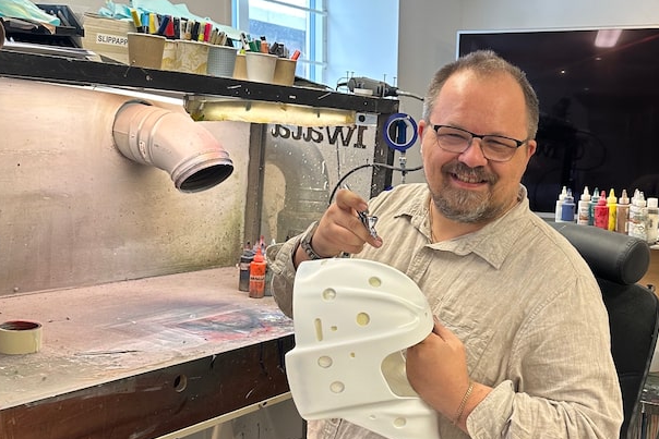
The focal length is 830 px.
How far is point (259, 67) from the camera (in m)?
2.064
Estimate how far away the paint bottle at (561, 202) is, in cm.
256.2
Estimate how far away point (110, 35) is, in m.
1.797
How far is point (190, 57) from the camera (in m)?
1.906
